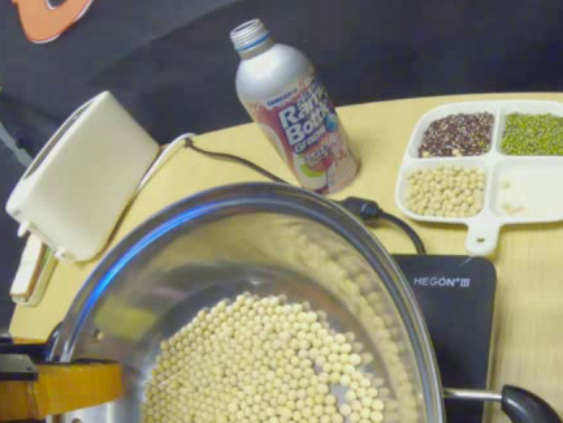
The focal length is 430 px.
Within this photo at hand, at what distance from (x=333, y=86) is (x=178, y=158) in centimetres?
26.4

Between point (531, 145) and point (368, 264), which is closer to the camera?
point (368, 264)

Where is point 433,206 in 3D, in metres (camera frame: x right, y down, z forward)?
(0.117, -0.005, 0.310)

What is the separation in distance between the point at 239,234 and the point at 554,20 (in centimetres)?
43.3

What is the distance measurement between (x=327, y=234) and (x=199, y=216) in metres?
0.087

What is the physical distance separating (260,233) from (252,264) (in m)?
0.033

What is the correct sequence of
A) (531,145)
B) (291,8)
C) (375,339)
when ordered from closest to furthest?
(375,339) < (531,145) < (291,8)

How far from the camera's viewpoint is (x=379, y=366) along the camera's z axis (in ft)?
0.624

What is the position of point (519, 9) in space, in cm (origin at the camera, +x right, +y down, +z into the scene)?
(23.1, -28.4, 38.7)

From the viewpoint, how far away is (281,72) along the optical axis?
0.318 meters

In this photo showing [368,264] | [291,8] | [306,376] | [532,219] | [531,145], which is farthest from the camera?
[291,8]

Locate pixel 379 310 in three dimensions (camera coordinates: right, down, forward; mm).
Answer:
(41, 48, 173)

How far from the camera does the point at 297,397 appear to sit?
214 millimetres

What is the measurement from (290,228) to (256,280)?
0.216 feet

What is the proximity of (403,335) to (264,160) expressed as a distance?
40.0 cm

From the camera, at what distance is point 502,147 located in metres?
0.321

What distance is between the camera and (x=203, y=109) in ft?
2.355

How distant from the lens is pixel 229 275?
27.3 centimetres

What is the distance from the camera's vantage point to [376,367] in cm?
19.1

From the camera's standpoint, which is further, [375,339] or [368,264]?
[375,339]

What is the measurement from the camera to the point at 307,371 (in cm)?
22.1

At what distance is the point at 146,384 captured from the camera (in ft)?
0.921

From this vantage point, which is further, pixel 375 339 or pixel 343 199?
pixel 343 199
